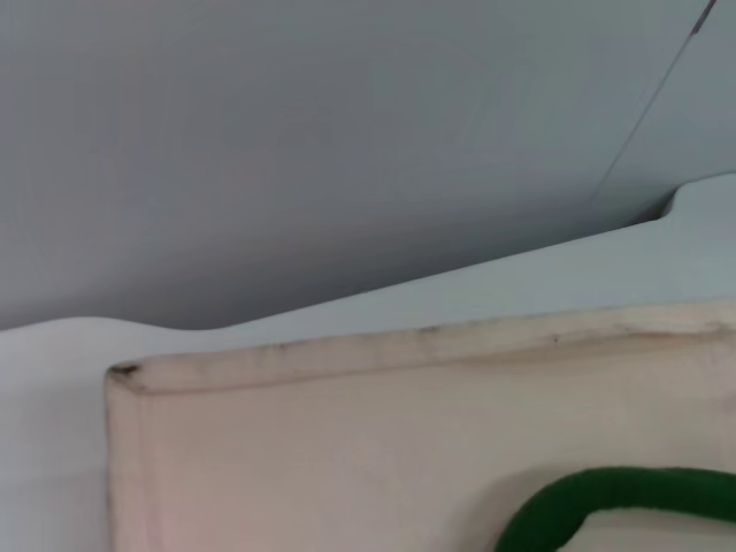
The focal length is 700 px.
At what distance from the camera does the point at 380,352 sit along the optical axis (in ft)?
0.804

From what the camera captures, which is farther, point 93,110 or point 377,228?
point 377,228

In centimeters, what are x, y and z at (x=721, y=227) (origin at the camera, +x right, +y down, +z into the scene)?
(23.3, -3.4, 45.7)

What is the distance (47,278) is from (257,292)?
0.325ft

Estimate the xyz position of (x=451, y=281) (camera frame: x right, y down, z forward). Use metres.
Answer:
(0.046, 0.001, 0.357)

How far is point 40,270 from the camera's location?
0.895 ft

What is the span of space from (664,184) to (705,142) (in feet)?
0.121

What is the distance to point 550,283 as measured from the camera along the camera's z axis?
1.246ft

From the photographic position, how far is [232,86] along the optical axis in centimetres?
25.1

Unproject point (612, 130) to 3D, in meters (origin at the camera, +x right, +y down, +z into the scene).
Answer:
(0.138, -0.081, 0.386)

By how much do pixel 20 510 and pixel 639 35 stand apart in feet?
1.052

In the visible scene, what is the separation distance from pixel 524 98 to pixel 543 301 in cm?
10.6

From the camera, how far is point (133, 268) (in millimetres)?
294

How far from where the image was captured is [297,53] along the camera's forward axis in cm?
25.4

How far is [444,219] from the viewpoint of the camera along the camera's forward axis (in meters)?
0.377

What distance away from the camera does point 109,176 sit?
0.255m

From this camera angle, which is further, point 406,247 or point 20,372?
point 406,247

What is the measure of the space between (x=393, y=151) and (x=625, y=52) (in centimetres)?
12.1

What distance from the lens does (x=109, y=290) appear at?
0.297 m

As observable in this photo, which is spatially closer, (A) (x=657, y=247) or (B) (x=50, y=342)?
(B) (x=50, y=342)

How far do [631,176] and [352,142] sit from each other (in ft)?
0.716
